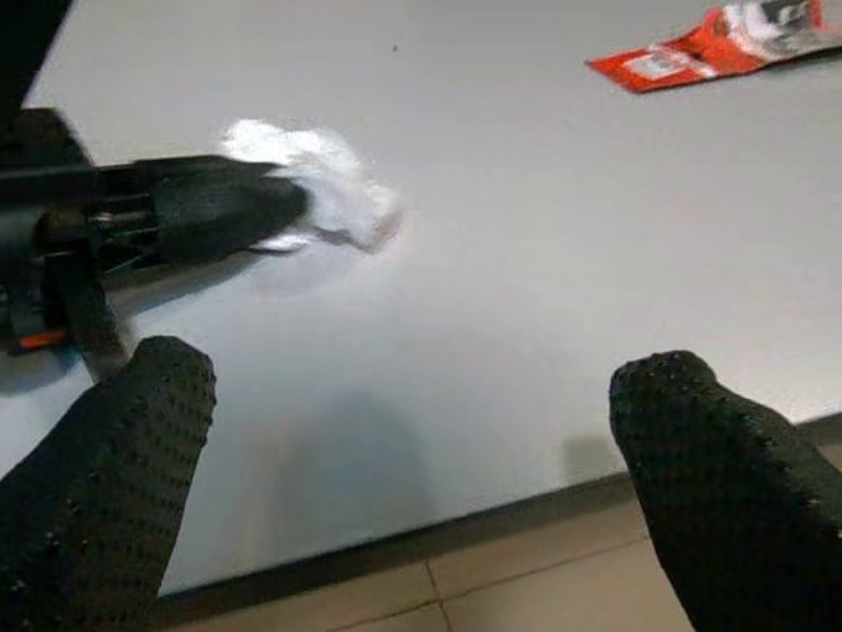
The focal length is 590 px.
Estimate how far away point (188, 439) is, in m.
0.088
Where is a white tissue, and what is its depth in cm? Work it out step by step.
Location: (351, 207)
Opposite edges: (310, 131), (310, 244)
Size in pixels = 244 - 131 = 113 px
Actual size: about 4.3 cm
Distance from the camera = focal length * actual size / size in pixels = 590 * 4.3 / 113 = 22.5 cm
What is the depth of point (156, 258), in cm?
17.3
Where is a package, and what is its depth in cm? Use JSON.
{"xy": [748, 35], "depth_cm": 33.8}
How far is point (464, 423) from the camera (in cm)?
15.6
